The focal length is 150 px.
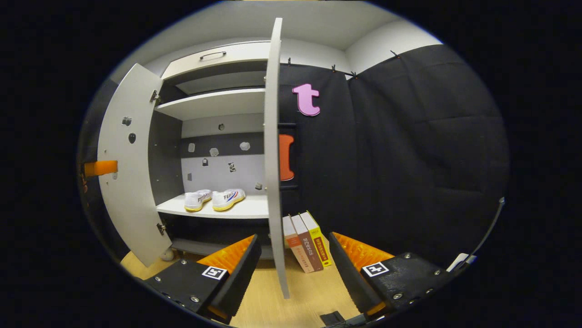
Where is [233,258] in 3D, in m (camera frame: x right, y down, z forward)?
(-0.049, 0.087, 0.092)

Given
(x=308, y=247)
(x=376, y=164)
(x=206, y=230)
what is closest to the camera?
(x=308, y=247)

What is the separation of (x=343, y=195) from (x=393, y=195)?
0.360 metres

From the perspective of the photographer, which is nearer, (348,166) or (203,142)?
(203,142)

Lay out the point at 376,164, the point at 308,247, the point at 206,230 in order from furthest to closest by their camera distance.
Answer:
the point at 376,164 → the point at 206,230 → the point at 308,247

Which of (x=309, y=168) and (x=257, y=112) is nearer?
(x=257, y=112)

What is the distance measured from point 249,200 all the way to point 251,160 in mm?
232

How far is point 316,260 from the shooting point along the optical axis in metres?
0.485

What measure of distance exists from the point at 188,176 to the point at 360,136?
1154 mm

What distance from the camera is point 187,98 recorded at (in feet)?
1.250

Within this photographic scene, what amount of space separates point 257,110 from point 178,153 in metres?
0.493

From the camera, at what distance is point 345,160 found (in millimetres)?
967

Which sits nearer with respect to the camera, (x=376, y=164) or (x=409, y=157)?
(x=409, y=157)

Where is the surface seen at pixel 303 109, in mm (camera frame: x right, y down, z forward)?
(80, -460, 927)

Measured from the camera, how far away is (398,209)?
686 mm

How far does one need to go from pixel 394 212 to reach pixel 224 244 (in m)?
0.961

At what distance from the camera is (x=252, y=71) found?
479mm

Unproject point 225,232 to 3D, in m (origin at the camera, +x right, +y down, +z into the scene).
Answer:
(-0.327, 0.357, 0.594)

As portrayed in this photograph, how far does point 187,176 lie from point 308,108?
0.910 meters

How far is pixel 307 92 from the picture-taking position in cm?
92.5

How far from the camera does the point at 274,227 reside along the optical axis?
0.177 metres

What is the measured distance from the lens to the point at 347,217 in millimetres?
979

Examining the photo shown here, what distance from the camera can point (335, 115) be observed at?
3.139 feet
